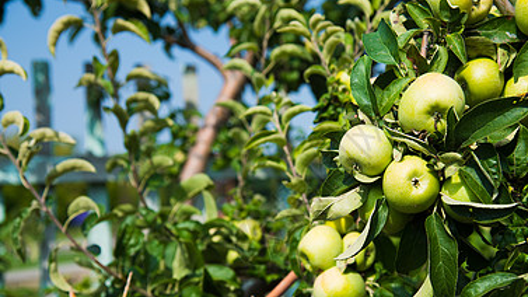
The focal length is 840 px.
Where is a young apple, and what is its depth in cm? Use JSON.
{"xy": [430, 102], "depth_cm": 85.2}
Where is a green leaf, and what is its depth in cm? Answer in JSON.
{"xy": [441, 258], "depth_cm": 85.0}
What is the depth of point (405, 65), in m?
0.95
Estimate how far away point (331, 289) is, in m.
1.07
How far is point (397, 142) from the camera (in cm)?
91.3
